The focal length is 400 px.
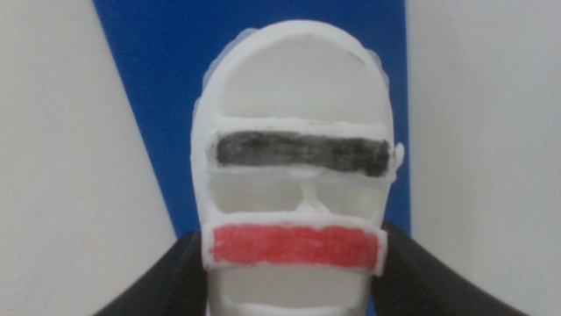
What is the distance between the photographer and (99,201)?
6.29 inches

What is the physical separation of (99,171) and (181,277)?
8.4 centimetres

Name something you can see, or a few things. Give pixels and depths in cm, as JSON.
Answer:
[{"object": "white shoe", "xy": [296, 167], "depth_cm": 8.7}]

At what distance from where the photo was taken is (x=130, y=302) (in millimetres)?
78

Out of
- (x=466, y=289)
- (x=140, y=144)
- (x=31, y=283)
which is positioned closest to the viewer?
(x=466, y=289)

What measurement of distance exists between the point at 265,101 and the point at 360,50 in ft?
0.085

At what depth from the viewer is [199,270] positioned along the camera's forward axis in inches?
4.04

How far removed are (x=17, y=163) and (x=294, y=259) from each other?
0.397 ft

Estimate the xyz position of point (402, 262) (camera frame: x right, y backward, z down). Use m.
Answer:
(0.029, -0.095, 0.025)

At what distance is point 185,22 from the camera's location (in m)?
0.136

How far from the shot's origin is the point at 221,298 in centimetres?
9.5

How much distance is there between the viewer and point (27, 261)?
0.168 meters

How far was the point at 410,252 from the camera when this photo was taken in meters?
0.098

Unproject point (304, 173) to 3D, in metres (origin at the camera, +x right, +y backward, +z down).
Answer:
(0.005, -0.087, 0.003)

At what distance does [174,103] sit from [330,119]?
0.075m

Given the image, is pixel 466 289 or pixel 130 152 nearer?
pixel 466 289

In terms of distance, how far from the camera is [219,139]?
0.086m
